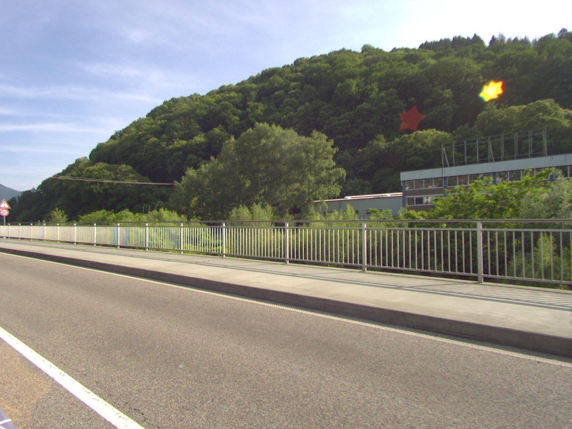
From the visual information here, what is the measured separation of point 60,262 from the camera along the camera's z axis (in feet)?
40.3

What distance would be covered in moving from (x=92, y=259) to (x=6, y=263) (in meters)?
3.80

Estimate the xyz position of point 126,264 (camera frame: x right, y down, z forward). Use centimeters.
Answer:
(-478, 144, 1038)

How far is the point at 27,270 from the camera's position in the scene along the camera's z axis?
10.6m

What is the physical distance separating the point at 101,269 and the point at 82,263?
1.45 metres

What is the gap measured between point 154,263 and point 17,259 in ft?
25.9

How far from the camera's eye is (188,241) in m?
12.8

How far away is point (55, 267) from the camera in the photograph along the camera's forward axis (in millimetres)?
11110

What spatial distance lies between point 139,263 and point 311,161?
70.0 m

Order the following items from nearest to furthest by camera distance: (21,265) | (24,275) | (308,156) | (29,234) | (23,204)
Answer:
(24,275) → (21,265) → (29,234) → (23,204) → (308,156)

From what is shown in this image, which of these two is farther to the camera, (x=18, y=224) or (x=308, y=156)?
(x=308, y=156)

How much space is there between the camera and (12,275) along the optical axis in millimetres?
9497

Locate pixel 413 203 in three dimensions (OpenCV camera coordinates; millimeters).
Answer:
(20022, -1712, 58208)

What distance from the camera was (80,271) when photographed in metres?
10.3

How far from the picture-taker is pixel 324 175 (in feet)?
261

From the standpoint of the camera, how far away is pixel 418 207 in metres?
56.1

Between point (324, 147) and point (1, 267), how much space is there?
73.0 m

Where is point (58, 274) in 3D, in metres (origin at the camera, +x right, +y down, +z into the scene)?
(-6.47, 1.66, 9.68)

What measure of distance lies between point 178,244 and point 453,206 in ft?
79.4

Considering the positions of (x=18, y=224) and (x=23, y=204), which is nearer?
(x=18, y=224)

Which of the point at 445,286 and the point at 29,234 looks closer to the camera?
the point at 29,234

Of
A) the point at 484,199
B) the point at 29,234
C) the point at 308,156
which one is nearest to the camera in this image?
the point at 29,234

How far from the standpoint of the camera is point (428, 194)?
181 ft
